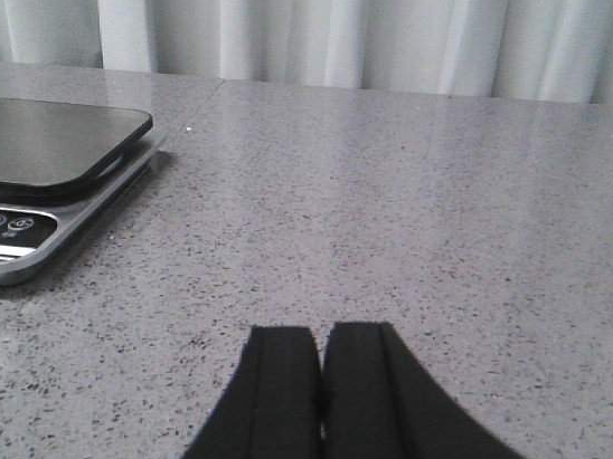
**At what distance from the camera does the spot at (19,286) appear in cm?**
27.5

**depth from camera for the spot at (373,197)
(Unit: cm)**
39.3

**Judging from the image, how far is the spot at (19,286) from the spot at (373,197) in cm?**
22.9

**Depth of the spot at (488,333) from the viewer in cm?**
26.3

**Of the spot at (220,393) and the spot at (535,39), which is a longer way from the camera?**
spot at (535,39)

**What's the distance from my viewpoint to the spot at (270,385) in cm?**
8.6

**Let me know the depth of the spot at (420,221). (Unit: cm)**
36.3

